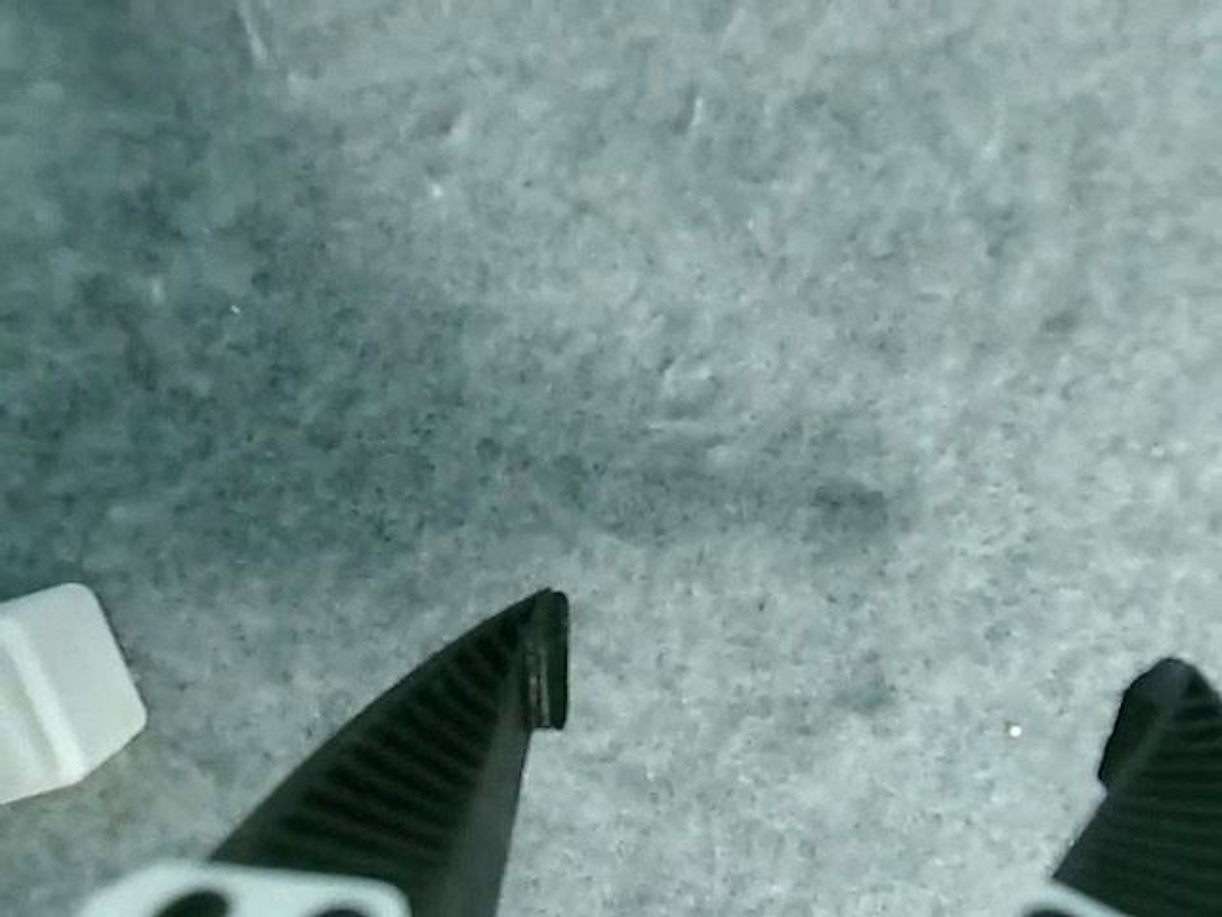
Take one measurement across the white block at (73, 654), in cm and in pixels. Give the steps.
True size: about 3.2 cm
Opposite edges: (73, 583), (73, 782)
Apparent size = 782 - 583 = 199 px
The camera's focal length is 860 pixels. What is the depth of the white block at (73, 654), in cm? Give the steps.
Distance = focal length * true size / apparent size = 860 * 3.2 / 199 = 13.8 cm
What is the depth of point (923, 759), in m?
0.154
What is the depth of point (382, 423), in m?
0.143
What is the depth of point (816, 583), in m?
0.148
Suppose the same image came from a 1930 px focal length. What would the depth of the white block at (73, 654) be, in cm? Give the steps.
Distance = focal length * true size / apparent size = 1930 * 3.2 / 199 = 31.0 cm
